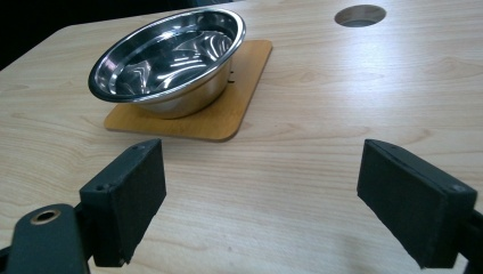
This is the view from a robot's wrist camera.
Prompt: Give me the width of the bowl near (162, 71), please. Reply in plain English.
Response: The bowl near (162, 71) is approximately 11.4cm in width.

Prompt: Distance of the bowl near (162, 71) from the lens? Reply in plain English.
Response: From the lens, the bowl near (162, 71) is about 24.9cm away.

